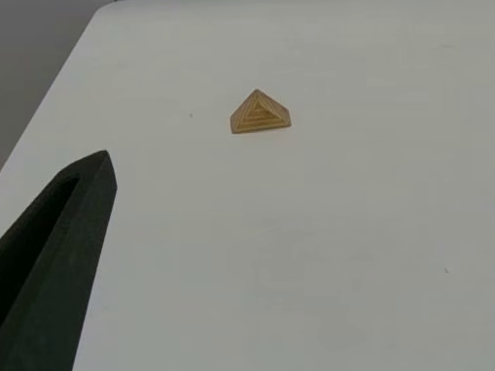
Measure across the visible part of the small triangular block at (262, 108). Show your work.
True size ≈ 4.2 cm
Edge pixels: (232, 113), (283, 106)
Size in the image = √((283 − 232)² + (113 − 106)²) = 51 px
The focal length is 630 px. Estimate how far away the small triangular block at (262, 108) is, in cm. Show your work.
Depth = focal length × true size / size in the image = 630 × 4.2 / 51 = 51.9 cm
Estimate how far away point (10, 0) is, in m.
0.716
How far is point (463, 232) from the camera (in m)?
0.405
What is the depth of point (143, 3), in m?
0.706
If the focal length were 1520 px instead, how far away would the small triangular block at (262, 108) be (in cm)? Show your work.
Depth = focal length × true size / size in the image = 1520 × 4.2 / 51 = 125.2 cm
